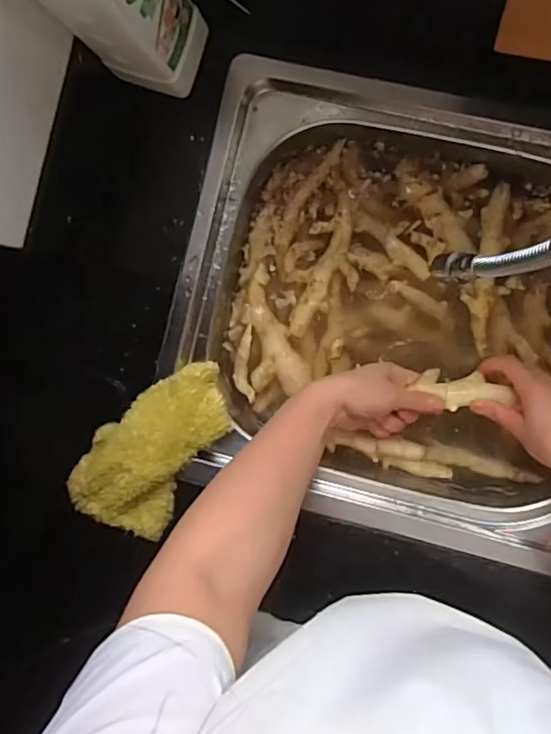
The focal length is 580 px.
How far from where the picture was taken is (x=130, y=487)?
0.556 m

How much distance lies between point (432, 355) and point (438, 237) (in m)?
0.125

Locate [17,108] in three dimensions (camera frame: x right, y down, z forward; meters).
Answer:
(-0.202, -0.205, 0.449)

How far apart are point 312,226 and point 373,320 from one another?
0.120 m

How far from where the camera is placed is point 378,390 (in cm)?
54.5

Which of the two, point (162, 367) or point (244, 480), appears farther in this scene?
point (162, 367)

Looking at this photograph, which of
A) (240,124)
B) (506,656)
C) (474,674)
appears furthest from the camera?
(240,124)

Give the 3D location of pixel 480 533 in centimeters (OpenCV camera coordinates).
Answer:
(19.1, 15.1, 54.2)

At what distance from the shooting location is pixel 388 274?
1.952 ft

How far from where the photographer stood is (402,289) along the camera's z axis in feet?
1.952

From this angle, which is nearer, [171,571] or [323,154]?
[171,571]

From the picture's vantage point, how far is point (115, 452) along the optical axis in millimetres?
549

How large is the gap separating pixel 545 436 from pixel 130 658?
362 millimetres

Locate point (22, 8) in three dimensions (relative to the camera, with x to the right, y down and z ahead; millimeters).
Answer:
(-188, -268, 415)

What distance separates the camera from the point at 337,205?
0.593 m

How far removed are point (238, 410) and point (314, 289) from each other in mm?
151

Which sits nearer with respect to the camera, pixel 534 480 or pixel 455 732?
pixel 455 732

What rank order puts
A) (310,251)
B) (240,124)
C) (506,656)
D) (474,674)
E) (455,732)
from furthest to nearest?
(310,251) → (240,124) → (506,656) → (474,674) → (455,732)

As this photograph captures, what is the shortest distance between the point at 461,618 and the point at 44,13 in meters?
0.575

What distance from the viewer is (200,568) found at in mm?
402

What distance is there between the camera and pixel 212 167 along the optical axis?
1.801 feet

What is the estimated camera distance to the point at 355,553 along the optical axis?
553 mm

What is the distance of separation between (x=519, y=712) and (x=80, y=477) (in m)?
0.394
